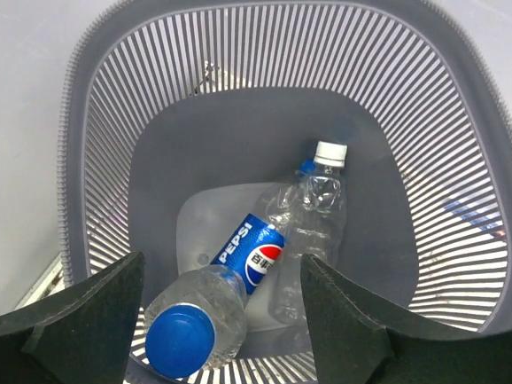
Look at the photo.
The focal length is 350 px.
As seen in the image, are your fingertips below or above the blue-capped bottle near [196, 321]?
Above
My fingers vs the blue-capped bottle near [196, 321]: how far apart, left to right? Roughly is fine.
Left: 12 millimeters
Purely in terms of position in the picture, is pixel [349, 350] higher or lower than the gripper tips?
Lower
